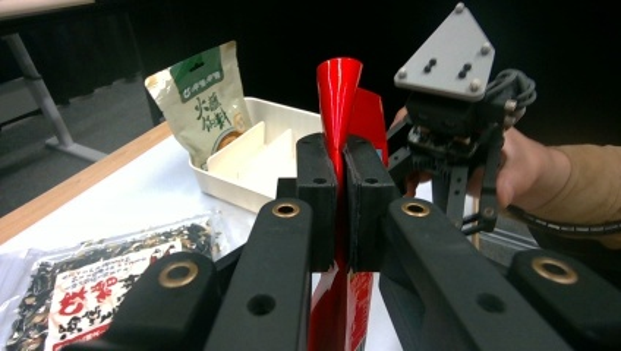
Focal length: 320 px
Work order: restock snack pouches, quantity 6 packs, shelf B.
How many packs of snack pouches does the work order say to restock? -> The work order says to restock 6 packs.
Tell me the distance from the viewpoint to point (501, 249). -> That's 1.230 m.
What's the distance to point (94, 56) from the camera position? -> 2.098 m, roughly.
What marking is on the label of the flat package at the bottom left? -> The label has red and white areas with printed Chinese characters.
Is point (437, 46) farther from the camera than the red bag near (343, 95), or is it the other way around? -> Point (437, 46) is further.
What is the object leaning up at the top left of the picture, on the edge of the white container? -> It is a cream and green food pouch with Chinese writing on it.
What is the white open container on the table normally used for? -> Holding or storing items
